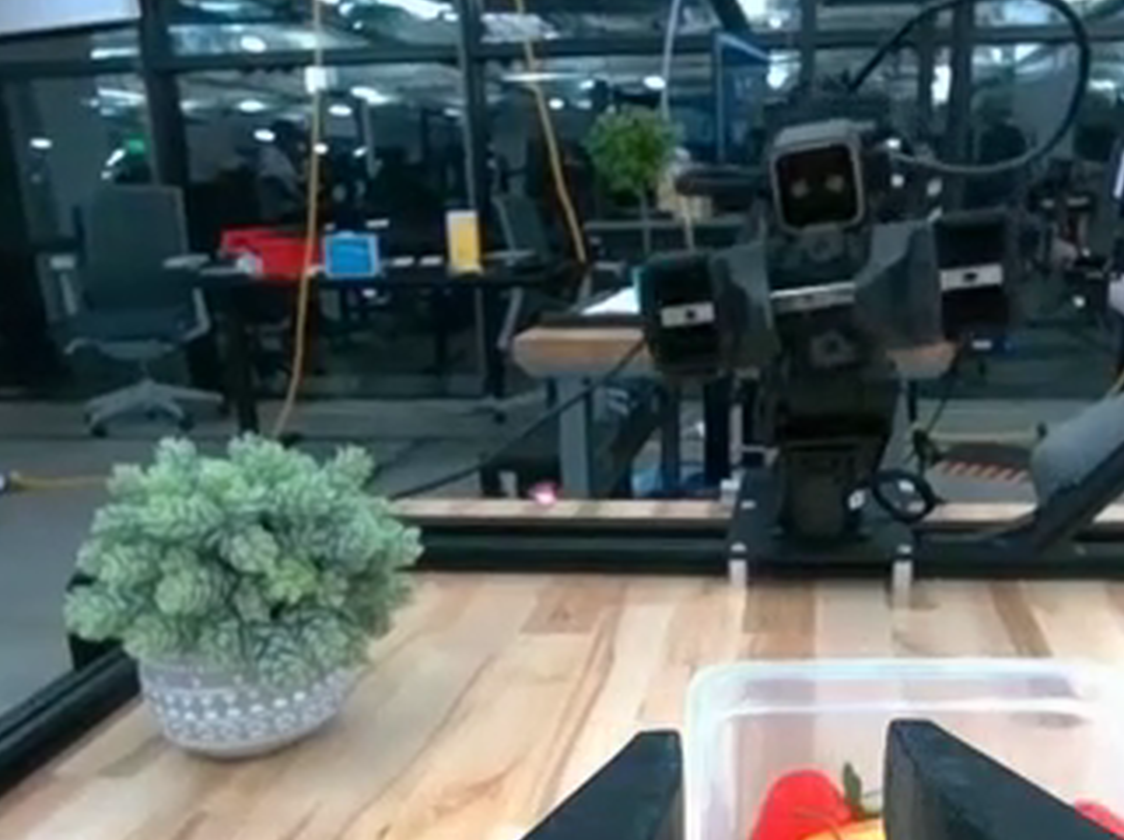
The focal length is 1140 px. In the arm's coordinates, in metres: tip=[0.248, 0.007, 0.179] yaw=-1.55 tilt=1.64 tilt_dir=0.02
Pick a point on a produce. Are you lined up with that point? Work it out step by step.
Produce: pixel (810, 838)
Where the gripper would land if it went straight down: below the picture
Error right in the picture ≈ 0.036 m
Error up in the picture ≈ 0.255 m
Picture right, in the arm's axes = (cos(yaw), sin(yaw)) = (cos(-1.55), sin(-1.55)) = (0.021, -1.000)
Picture up, in the arm's axes = (-sin(yaw), cos(yaw)) = (1.000, 0.021)
Move = error right · picture right + error up · picture up = 0.036 · (0.021, -1.000) + 0.255 · (1.000, 0.021) = (0.256, -0.031) m
Goal = tip + move = (0.248, 0.007) + (0.256, -0.031) = (0.504, -0.024) m
Distance to move = √(0.256² + (-0.031)²) = 0.258 m
Lined up (within 0.02 m)? 0.258 ≥ 0.02, so no
